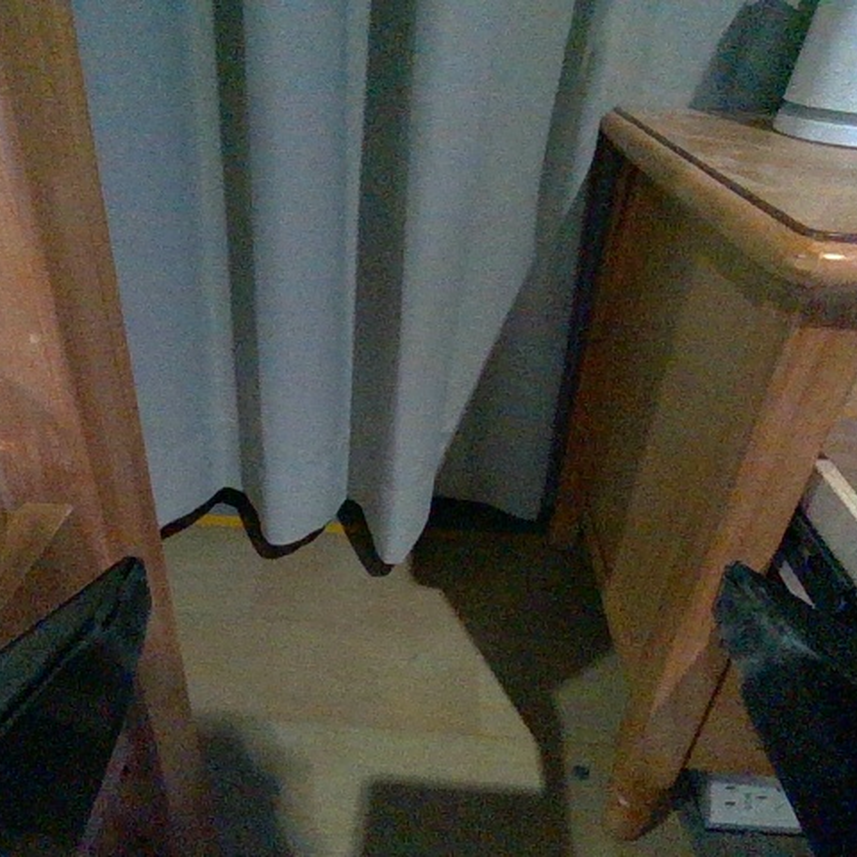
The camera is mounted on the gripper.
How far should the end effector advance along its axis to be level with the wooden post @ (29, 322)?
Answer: 0.190 meters.
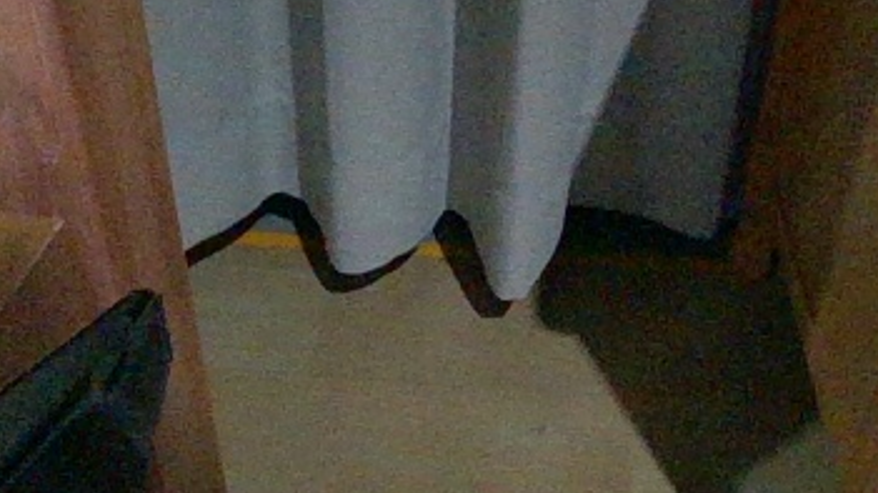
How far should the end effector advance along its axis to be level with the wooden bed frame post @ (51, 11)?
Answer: 0.194 meters.
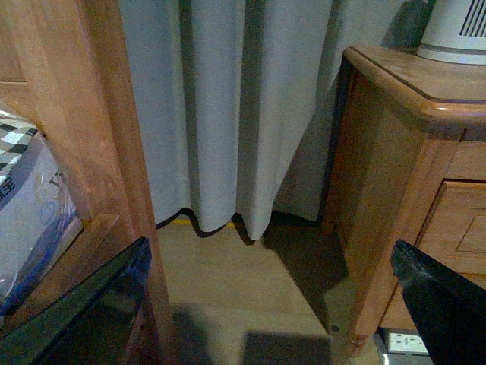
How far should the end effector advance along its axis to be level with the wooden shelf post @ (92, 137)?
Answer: 0.192 meters.
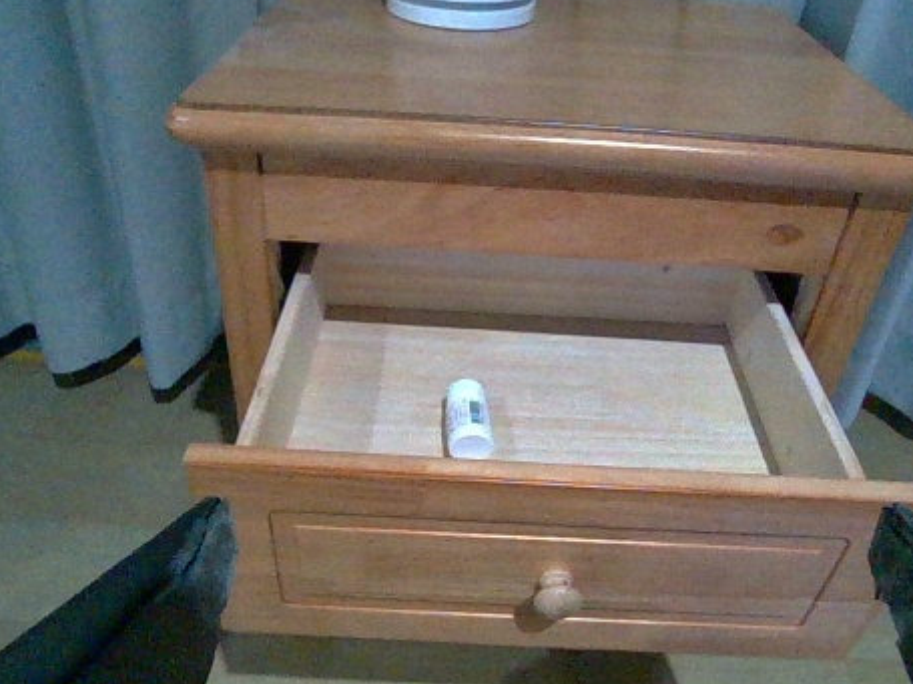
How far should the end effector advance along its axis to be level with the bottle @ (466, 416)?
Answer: 0.357 meters.
